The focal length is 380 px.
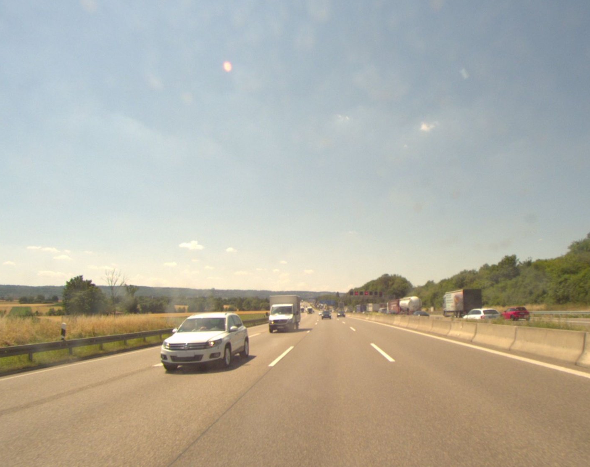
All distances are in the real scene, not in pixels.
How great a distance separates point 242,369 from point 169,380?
2.23m

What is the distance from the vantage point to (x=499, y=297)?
74.7 meters

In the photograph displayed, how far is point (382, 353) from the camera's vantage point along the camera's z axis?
13326mm

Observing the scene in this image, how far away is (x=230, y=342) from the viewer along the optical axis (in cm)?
1149

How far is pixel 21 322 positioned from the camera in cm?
1980

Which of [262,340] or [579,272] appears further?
[579,272]

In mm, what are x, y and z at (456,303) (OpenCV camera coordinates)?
(23240, 9924, 51669)

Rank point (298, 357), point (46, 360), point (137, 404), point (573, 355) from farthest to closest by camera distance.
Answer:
point (46, 360) > point (298, 357) > point (573, 355) > point (137, 404)

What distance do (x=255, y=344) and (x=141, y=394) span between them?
467 inches

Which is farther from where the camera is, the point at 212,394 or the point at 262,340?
the point at 262,340

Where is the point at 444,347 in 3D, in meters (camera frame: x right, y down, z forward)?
(6.00, 4.48, 14.17)

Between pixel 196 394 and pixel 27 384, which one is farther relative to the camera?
pixel 27 384

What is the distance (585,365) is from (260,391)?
24.8 feet

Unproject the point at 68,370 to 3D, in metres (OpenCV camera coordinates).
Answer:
(-7.49, 4.63, 12.97)

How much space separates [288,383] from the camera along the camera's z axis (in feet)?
27.8

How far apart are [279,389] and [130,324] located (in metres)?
21.1

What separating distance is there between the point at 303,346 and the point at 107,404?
11.2 metres

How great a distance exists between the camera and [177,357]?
10.2 metres

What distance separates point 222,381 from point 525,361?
8439mm

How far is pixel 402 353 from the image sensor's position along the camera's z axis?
12.9 m

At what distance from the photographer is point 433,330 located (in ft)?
68.9

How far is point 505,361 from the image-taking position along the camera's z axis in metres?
10.0

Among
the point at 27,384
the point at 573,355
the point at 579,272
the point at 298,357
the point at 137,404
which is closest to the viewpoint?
the point at 137,404
